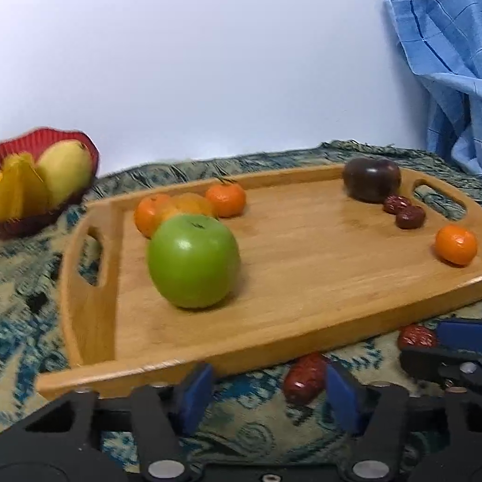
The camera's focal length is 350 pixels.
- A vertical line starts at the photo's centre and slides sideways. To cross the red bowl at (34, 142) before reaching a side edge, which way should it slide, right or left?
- Left
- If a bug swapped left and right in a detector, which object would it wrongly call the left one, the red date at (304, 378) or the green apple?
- The red date
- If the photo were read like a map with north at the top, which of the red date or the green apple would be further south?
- The red date
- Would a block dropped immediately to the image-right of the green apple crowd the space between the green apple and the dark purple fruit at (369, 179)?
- Yes
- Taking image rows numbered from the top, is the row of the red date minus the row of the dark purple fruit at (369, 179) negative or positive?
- Positive
